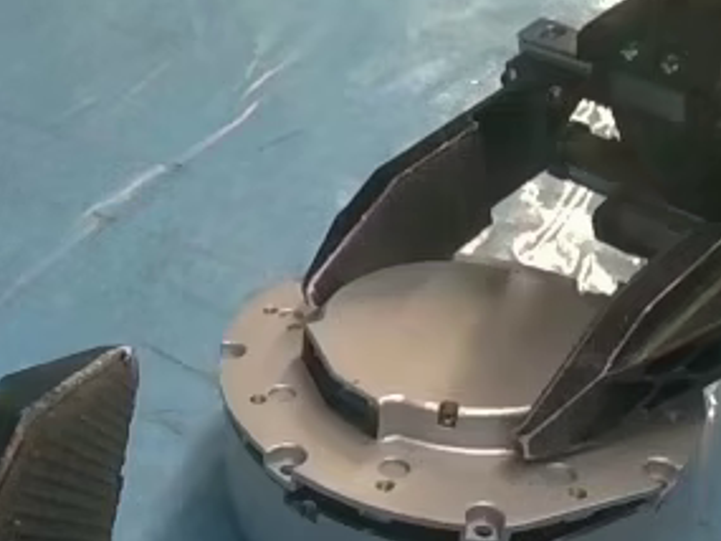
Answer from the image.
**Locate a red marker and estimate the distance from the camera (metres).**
Not in the image

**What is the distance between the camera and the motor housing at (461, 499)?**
Around 0.163 m

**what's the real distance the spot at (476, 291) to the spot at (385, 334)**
Around 0.023 m

